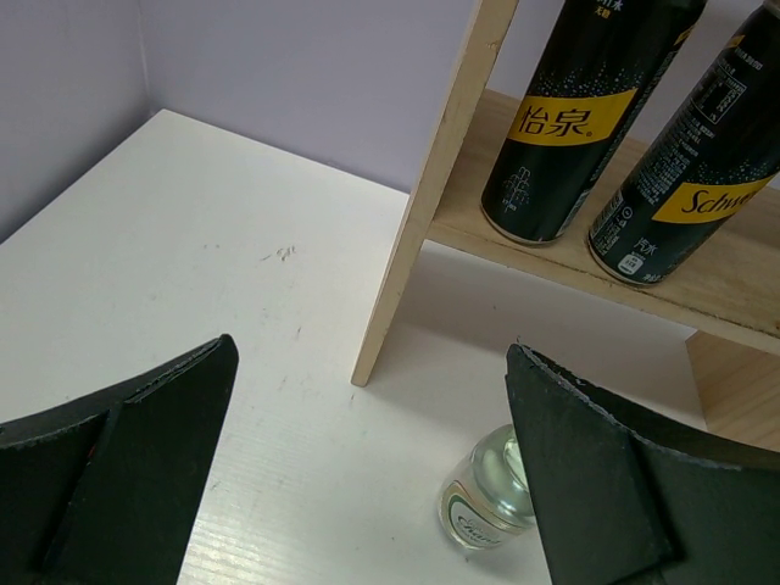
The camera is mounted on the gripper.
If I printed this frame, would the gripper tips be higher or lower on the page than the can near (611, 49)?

Lower.

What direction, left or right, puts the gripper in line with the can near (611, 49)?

Right.

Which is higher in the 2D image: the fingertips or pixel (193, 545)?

The fingertips.

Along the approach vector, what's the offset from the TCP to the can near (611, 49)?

128 mm.

